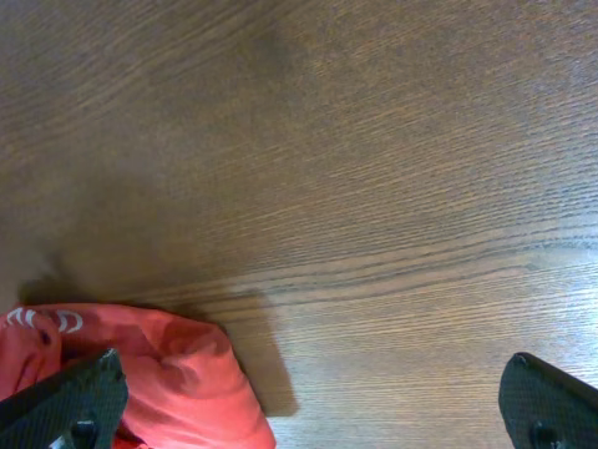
claw tip to the cloth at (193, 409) distance - 22.3 centimeters.
